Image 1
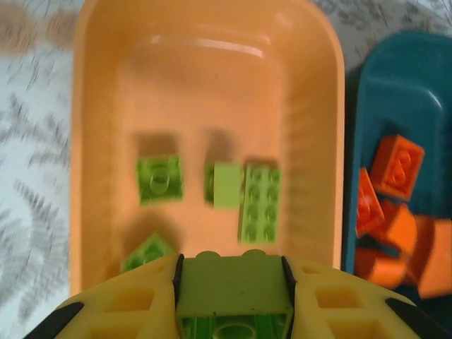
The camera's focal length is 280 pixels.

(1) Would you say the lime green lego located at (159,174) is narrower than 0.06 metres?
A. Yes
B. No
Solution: A. Yes
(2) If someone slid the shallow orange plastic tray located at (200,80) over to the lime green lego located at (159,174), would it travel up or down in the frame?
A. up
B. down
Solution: B. down
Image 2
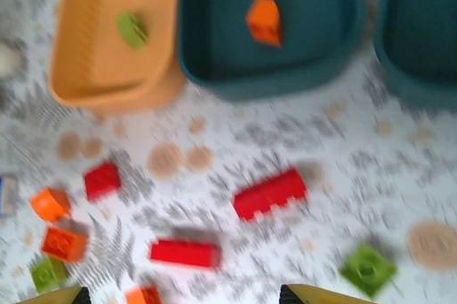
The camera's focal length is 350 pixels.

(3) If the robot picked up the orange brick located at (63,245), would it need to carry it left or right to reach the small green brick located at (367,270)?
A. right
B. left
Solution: A. right
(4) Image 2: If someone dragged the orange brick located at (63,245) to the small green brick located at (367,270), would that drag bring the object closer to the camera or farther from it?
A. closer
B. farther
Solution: A. closer
